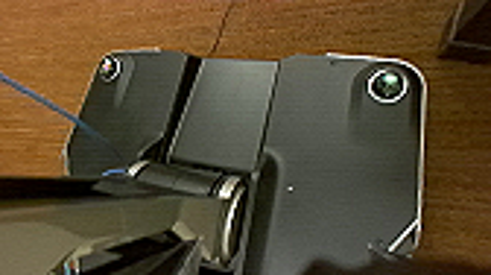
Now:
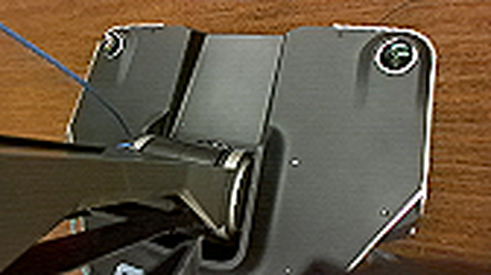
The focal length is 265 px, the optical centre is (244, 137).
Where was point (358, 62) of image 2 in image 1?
[350, 91]
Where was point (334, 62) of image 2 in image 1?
[327, 91]
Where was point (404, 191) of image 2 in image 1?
[399, 222]
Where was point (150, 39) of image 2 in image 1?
[147, 63]
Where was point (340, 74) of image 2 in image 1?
[333, 102]
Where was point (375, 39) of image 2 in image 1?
[367, 68]
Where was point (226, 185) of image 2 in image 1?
[220, 216]
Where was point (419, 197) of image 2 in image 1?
[413, 226]
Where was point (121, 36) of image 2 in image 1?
[118, 60]
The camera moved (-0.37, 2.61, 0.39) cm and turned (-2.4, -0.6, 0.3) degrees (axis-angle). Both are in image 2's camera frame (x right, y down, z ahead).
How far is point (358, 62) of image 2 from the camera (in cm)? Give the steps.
Match in image 1: (350, 91)
Lens distortion: small
Without the rotation = (350, 91) rotated by (2.4, 0.6, -0.3) degrees = (354, 79)
Parallax in y = 79 − 62 = 17 px
Pixels from centre = 79 − 137 = -58 px
Depth = (focal length × move down − pixels from centre × move ahead) ÷ parallax = (265 × 2.61 − (-58) × 0.39) ÷ 17 = (691.65 − (-22.62)) ÷ 17 = 714.27 ÷ 17 = 42.0 cm
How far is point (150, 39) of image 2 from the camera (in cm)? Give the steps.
Match in image 1: (147, 63)
Lens distortion: small
Without the rotation = (147, 63) rotated by (2.4, 0.6, -0.3) degrees = (149, 52)
Parallax in y = 52 − 39 = 13 px
Pixels from centre = 52 − 137 = -85 px
Depth = (focal length × move down − pixels from centre × move ahead) ÷ parallax = (265 × 2.61 − (-85) × 0.39) ÷ 13 = (691.65 − (-33.15)) ÷ 13 = 724.8 ÷ 13 = 55.8 cm
